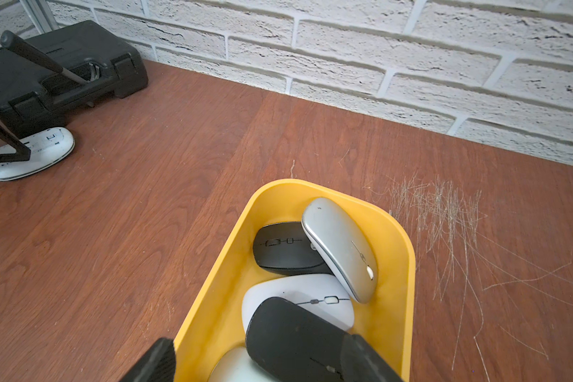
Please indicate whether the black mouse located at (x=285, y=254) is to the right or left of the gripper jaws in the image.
right

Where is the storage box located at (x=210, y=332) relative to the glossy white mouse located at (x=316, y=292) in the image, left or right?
left

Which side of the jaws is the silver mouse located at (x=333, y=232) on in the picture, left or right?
right

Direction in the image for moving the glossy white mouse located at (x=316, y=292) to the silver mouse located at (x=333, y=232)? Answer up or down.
up

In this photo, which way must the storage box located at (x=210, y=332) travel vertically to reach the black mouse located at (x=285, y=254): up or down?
up

